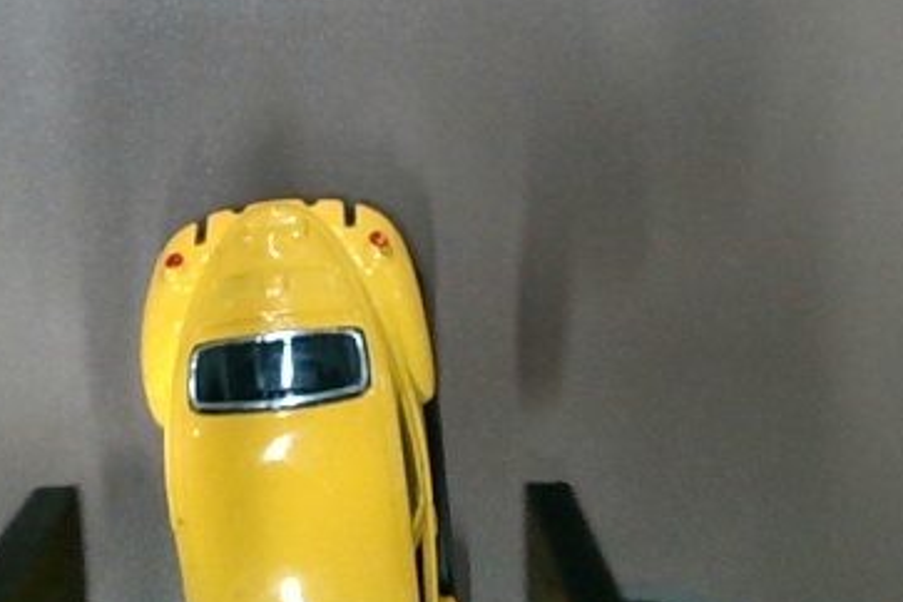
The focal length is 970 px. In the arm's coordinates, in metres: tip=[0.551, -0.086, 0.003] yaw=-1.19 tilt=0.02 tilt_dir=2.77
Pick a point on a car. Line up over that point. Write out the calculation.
Car: pixel (304, 496)
Spot straight below the gripper: (305, 513)
Gap right in the picture ≈ 0.001 m
Gap up in the picture ≈ 0.014 m
Picture right, in the arm's axes = (cos(yaw), sin(yaw)) = (cos(-1.19), sin(-1.19)) = (0.372, -0.928)
Picture up, in the arm's axes = (-sin(yaw), cos(yaw)) = (0.928, 0.372)
Move = gap right · picture right + gap up · picture up = 0.001 · (0.372, -0.928) + 0.014 · (0.928, 0.372) = (0.013, 0.004) m
New position = tip + move = (0.551, -0.086) + (0.013, 0.004) = (0.564, -0.082) m
Length of the move = √(0.013² + 0.004²) = 0.014 m
Lined up before moving (within 0.02 m)? 0.014 < 0.02, so yes
